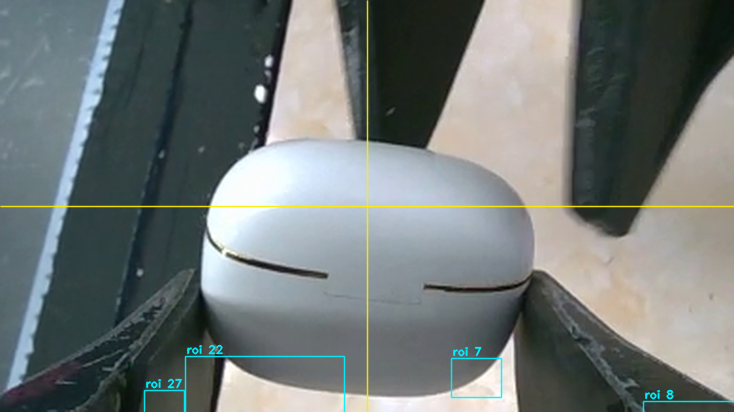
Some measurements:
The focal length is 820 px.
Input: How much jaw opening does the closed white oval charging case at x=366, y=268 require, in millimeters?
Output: 51 mm
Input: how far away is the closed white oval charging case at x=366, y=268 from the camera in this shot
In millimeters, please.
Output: 123 mm
